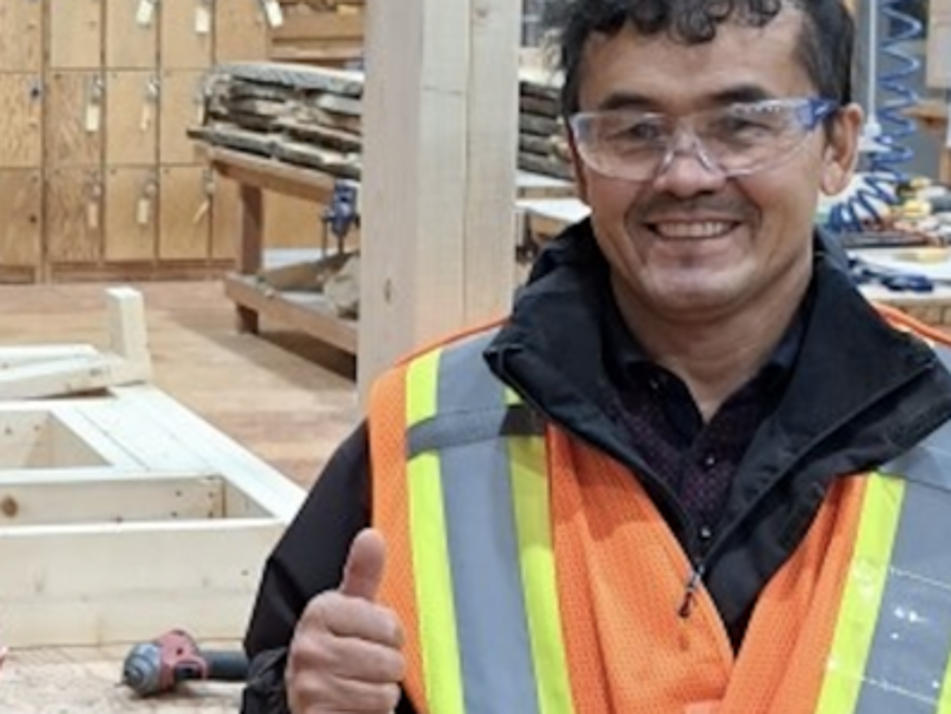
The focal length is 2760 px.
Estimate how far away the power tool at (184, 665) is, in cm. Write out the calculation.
Edges: (121, 675), (245, 655)
Physical size across the view ≈ 14.5 cm
Apparent size = √((245 - 121)² + (675 - 655)²) = 126 px
Depth = focal length · physical size / apparent size = 2760 · 14.5 / 126 = 317.6 cm
